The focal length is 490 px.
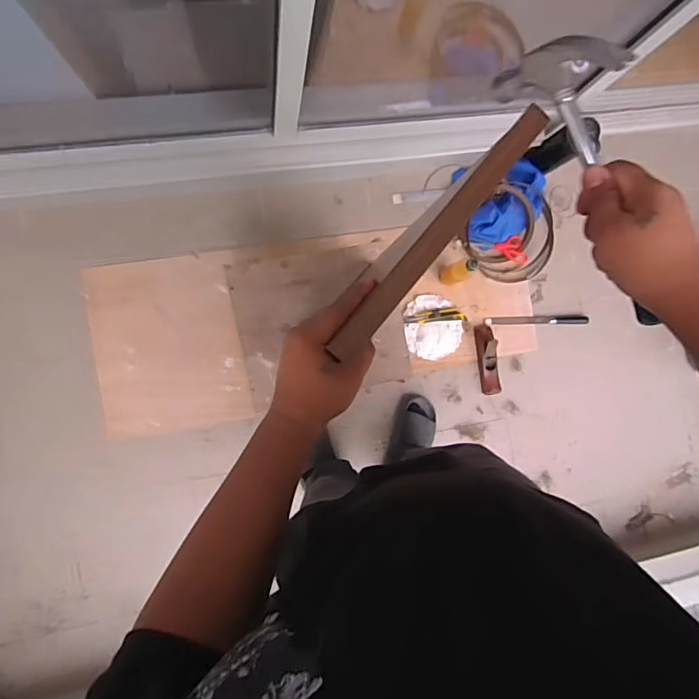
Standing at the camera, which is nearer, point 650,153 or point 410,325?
point 410,325

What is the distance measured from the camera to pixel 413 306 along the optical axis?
4.408ft

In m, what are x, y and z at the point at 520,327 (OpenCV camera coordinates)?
(0.477, -0.062, 1.375)

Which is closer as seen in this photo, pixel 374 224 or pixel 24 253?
pixel 24 253

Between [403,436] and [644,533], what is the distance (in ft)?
2.494

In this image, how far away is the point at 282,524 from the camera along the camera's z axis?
1.405 ft

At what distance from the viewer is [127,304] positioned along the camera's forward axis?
1.208m

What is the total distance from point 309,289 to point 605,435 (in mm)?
973

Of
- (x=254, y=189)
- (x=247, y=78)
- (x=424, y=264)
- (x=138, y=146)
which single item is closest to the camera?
(x=424, y=264)

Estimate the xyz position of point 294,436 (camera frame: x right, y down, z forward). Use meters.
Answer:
(-0.048, 0.076, 0.426)

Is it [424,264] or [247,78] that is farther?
[247,78]

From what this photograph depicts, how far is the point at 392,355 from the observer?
1053 mm

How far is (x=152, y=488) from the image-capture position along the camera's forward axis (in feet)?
4.055

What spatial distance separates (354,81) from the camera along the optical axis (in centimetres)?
133.6

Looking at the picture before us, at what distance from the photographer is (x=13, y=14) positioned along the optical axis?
134.7 cm

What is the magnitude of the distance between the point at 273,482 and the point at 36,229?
1.088 meters

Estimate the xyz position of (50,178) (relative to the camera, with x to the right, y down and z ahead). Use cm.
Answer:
(-69.0, -39.4, 113.7)

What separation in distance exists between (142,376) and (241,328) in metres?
0.389

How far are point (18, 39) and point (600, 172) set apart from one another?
5.486ft

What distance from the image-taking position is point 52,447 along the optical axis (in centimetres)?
118.6

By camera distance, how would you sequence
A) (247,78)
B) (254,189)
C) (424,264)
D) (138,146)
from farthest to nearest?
(247,78)
(254,189)
(138,146)
(424,264)

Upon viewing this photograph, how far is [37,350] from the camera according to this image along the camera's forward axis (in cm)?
119.2

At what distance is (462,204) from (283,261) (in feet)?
2.087
